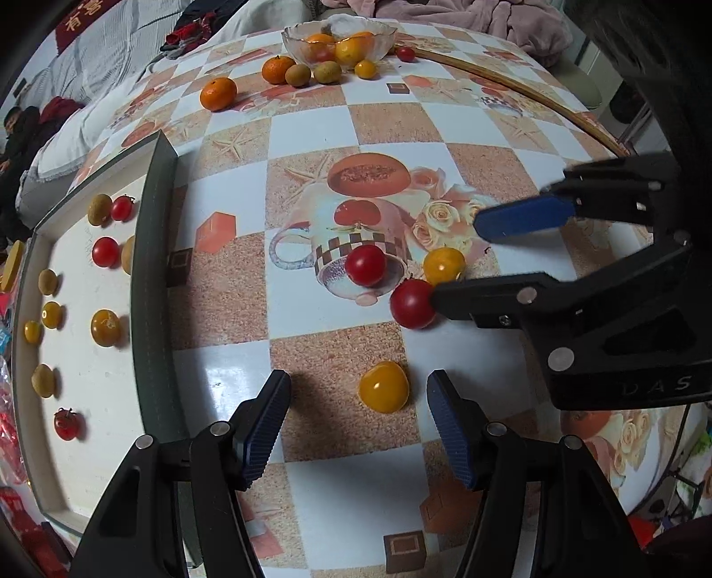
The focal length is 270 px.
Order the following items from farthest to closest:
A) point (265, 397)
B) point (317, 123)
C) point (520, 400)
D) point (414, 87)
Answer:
1. point (414, 87)
2. point (317, 123)
3. point (520, 400)
4. point (265, 397)

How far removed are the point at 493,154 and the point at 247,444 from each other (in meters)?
0.238

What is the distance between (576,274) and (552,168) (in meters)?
0.107

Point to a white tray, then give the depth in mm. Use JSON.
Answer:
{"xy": [153, 284], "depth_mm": 124}

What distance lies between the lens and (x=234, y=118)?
0.629 ft

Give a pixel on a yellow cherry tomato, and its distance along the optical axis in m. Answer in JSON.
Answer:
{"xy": [384, 386], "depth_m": 0.109}

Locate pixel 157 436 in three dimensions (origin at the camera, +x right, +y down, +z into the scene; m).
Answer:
(-0.090, 0.059, 0.088)

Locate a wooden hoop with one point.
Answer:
(512,84)

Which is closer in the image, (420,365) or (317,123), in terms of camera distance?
(420,365)

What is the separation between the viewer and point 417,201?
0.517 ft

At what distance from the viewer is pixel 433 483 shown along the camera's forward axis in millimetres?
109

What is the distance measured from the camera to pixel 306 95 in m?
0.200

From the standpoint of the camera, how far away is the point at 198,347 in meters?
0.129

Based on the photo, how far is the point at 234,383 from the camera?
0.124 m

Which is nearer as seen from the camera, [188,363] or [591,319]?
[591,319]

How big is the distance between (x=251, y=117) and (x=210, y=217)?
115 millimetres

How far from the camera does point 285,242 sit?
0.148 meters

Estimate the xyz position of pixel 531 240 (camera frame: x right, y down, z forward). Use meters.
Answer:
(0.113, -0.042, 0.151)

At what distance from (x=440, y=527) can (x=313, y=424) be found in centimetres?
8.5

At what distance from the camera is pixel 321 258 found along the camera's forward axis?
0.476 feet
